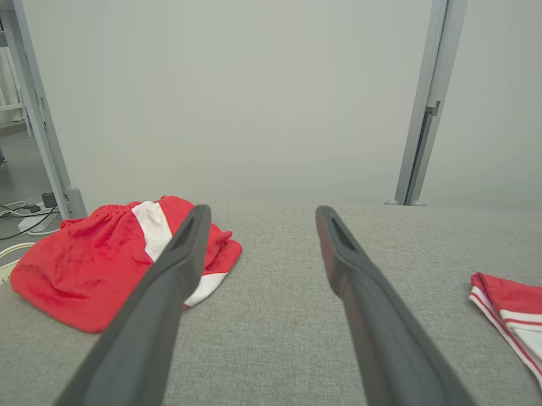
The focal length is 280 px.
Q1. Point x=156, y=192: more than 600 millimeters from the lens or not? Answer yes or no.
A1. yes

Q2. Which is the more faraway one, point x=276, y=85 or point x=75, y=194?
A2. Point x=75, y=194 is the farther one.

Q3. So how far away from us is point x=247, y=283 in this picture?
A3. It's 285 millimeters away.

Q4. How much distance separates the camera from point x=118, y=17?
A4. Around 622 millimeters.

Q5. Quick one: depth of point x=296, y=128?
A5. Roughly 695 millimeters.

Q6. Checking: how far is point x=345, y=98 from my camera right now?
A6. Looks like 651 millimeters.

